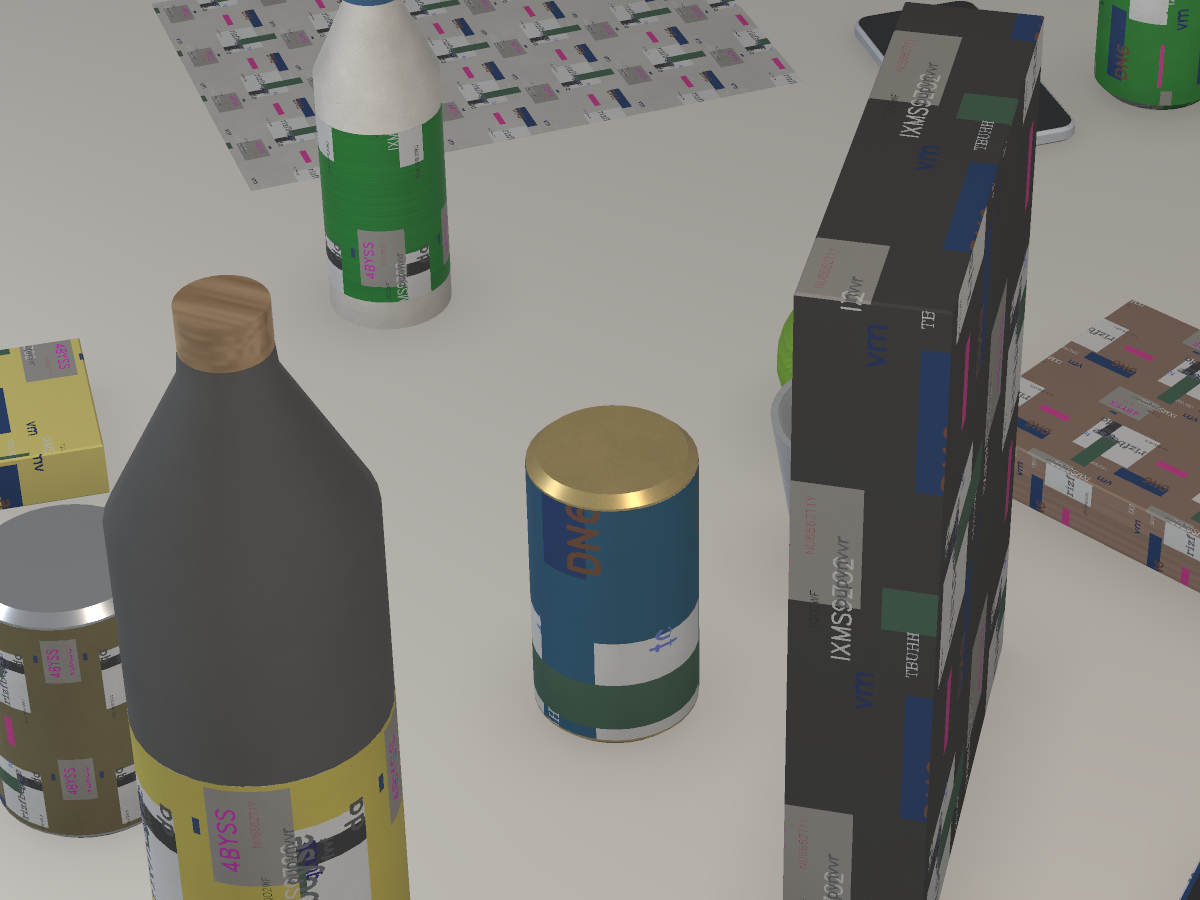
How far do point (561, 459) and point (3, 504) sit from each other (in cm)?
30.6

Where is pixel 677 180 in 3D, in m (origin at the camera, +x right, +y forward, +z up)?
(0.039, 1.658, 0.134)

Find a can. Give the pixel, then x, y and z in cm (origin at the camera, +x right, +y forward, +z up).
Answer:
(614, 572), at (0.5, 125.8, -4.6)

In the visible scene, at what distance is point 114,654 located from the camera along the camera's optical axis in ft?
4.02

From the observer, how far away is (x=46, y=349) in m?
1.50

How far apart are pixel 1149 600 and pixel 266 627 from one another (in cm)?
48.4

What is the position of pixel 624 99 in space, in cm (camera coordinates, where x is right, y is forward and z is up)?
(1.3, 172.4, 18.1)

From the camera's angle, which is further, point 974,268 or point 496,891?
point 496,891

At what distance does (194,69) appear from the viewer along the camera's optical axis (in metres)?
1.76

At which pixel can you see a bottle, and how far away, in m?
[255,628], 1.026 m

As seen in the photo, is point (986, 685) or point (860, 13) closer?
point (986, 685)

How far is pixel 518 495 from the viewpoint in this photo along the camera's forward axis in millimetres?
1447

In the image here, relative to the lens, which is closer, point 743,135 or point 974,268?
point 974,268

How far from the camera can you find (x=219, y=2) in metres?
1.82

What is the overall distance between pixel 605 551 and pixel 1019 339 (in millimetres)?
175

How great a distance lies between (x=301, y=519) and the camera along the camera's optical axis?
102.1 centimetres

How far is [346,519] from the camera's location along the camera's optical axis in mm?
1033

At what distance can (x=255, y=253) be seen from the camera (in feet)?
5.28

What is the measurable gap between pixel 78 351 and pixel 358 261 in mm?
136
